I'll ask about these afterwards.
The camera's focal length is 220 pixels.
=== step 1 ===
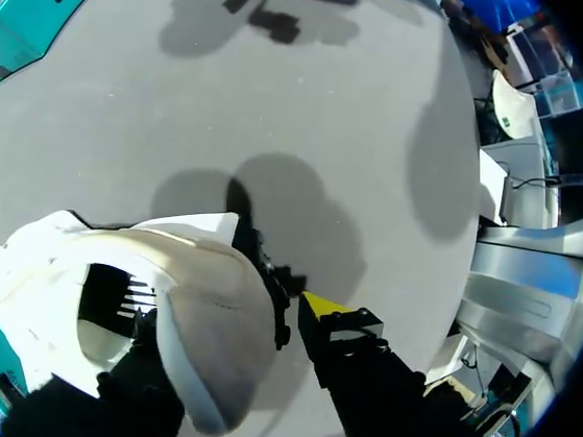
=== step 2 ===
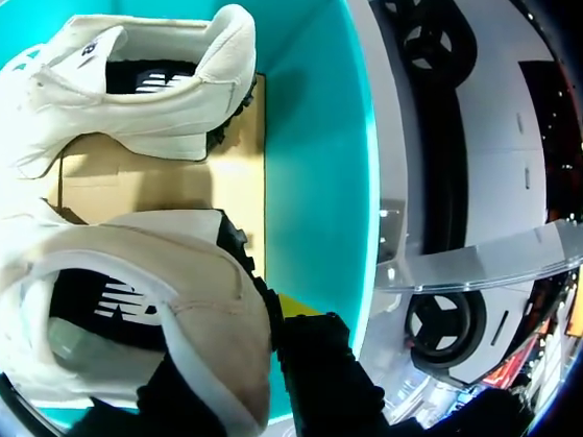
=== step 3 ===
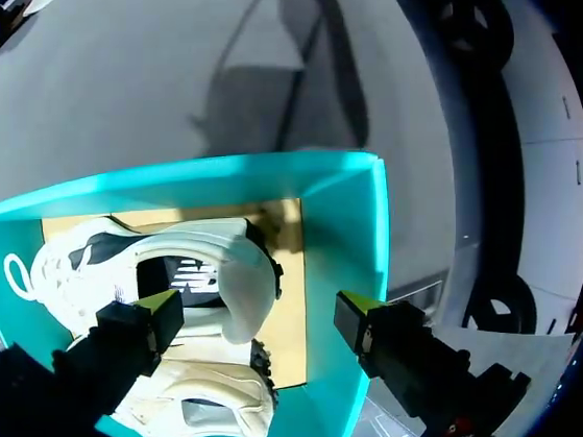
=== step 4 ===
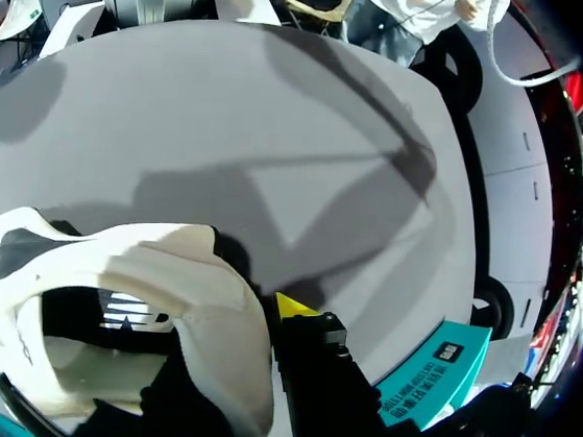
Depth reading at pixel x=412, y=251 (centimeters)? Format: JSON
{"answer_cm": 33.0}
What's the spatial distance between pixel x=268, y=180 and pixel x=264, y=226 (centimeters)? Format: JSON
{"answer_cm": 4.8}
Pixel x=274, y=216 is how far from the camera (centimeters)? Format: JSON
{"answer_cm": 22.5}
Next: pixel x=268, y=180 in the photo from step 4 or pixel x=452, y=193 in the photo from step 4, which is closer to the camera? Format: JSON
{"answer": "pixel x=268, y=180 in the photo from step 4"}
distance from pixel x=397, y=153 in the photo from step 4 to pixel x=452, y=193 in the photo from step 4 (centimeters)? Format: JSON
{"answer_cm": 25.3}
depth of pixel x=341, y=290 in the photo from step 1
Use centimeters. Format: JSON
{"answer_cm": 17.0}
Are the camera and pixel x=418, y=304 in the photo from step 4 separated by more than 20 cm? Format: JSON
{"answer": true}
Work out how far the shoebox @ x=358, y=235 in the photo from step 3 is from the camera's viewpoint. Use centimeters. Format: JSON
{"answer_cm": 12.2}
